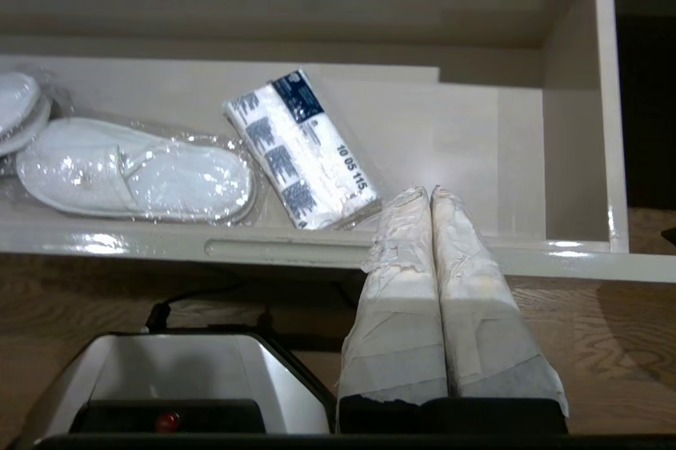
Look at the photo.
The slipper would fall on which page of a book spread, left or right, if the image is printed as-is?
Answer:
left
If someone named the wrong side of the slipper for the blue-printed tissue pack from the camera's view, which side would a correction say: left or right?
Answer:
right
